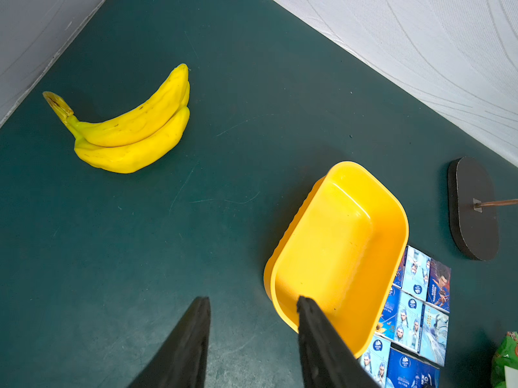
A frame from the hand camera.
For the box at x=431, y=350, give the up-or-down offset from the gripper's boresight in the wrist image. A rough figure will do.
=> In gripper coordinates, the vertical delta from the gripper's pointing axis to the box at x=431, y=350 is 12 in down.
Lateral offset, tool tip to the yellow-orange plastic tub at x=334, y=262? A rough figure will do.
=> For the fingers to line up with the yellow-orange plastic tub, the hand should shift 5 in to the right.
Left or right: which way must the jaws travel to line up with the box at x=431, y=350?
=> Relative to my fingers, the box at x=431, y=350 is on my right.
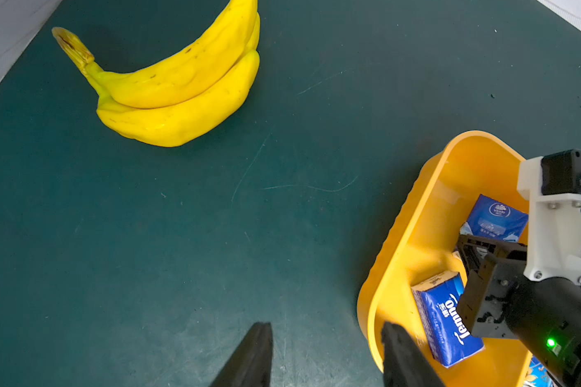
Lateral offset, tool tip to the shallow yellow-orange plastic storage box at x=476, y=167? A rough figure will do.
=> For the fingers to line up with the shallow yellow-orange plastic storage box, the hand should shift 7 in to the right.
